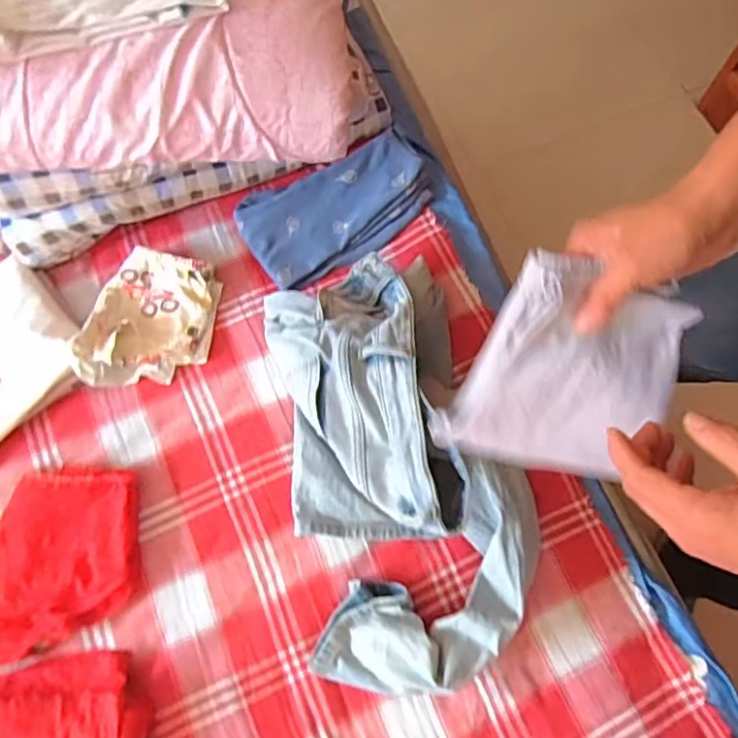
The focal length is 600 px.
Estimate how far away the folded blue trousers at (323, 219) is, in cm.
83.0
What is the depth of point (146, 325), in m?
0.751
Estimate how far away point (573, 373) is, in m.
0.457
